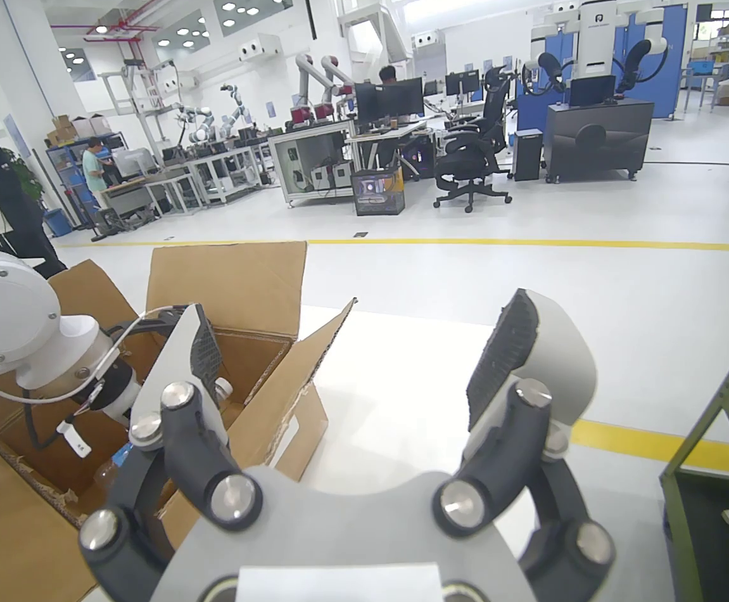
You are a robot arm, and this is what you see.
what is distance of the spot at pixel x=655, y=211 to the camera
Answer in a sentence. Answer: The spot at pixel x=655, y=211 has a depth from the camera of 223 centimetres.
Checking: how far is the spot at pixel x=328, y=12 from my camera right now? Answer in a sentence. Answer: In camera coordinates, the spot at pixel x=328, y=12 has a depth of 510 centimetres.
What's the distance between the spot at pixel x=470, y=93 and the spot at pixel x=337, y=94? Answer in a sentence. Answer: The spot at pixel x=470, y=93 and the spot at pixel x=337, y=94 are 239 centimetres apart.
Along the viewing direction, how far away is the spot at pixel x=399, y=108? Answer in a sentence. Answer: The depth at the spot at pixel x=399, y=108 is 319 centimetres.
